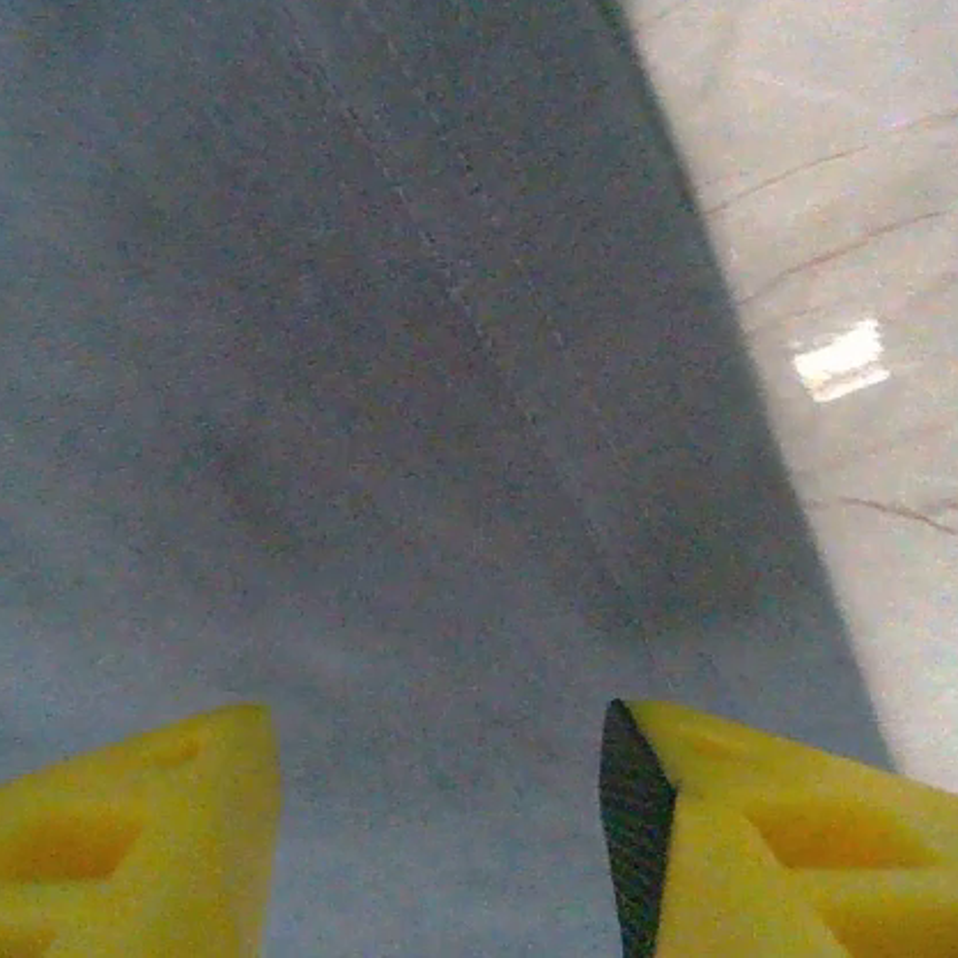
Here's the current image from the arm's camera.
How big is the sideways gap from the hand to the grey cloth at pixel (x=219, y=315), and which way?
2 centimeters left.
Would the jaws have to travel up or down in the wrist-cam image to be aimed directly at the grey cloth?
Up.
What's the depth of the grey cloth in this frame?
Roughly 9 centimeters.
